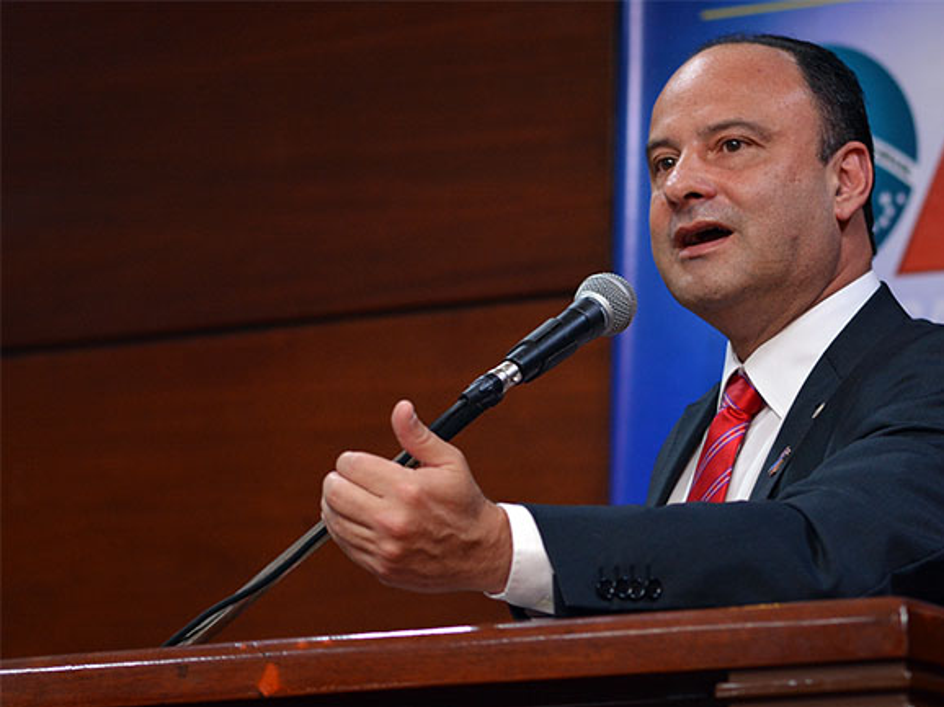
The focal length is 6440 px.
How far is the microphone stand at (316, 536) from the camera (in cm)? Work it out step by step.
Endpoints: (178, 647), (517, 362)
Physical size ≈ 34.0 cm
Apparent size = √((517 - 178)² + (647 - 362)²) = 443 px
Depth = focal length × physical size / apparent size = 6440 × 34.0 / 443 = 494.3 cm
